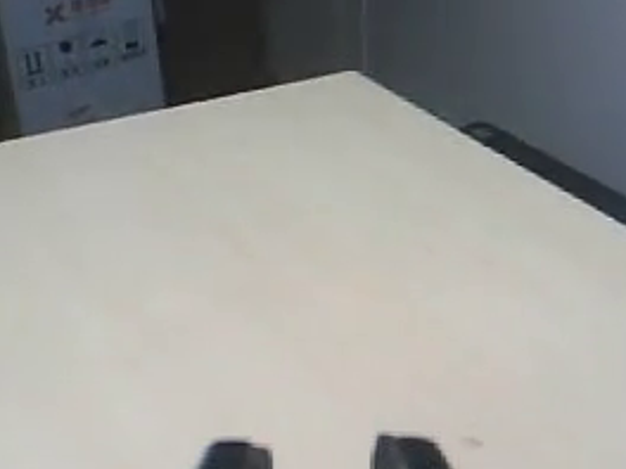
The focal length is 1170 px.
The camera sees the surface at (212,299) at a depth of 59 centimeters.
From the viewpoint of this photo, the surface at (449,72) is 140 centimeters away.
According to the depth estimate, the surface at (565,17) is 117 centimeters from the camera.
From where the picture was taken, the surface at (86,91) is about 152 centimeters away.
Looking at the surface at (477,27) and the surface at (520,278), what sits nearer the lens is the surface at (520,278).
